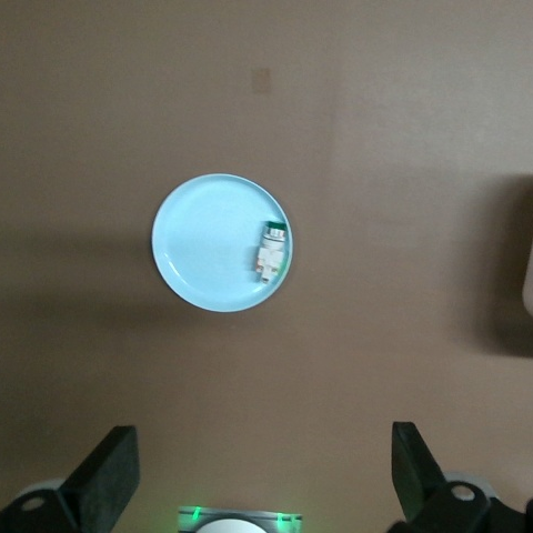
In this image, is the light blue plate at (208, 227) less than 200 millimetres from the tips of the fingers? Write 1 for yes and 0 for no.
0
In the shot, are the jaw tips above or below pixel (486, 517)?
above
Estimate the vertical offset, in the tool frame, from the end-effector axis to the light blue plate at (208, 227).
up: 85 millimetres
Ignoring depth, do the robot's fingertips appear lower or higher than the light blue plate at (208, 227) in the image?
lower
